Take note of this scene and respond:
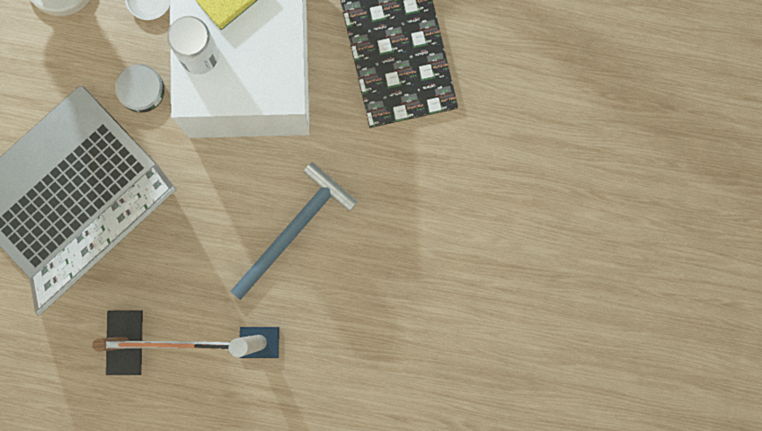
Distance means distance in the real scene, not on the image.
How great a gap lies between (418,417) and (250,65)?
2.271ft

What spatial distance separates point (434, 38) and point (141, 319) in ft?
2.42

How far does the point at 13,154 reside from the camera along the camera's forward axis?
1.95 meters

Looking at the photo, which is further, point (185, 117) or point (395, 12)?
point (395, 12)

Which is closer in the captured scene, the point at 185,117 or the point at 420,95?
the point at 185,117

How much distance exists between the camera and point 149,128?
197.3cm

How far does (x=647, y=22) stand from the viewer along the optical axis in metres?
2.02

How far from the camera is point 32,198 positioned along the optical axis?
194.1 cm

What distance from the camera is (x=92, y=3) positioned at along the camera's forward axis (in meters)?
1.99

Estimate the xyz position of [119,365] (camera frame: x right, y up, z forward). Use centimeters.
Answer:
(-46.4, -26.7, 191.5)

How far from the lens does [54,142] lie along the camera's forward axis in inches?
76.90

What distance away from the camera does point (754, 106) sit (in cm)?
200.9

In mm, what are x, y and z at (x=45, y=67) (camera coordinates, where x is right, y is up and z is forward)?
(-616, 271, 1978)

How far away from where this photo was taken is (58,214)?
76.37 inches

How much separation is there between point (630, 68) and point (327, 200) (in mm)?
616

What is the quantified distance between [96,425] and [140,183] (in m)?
0.44
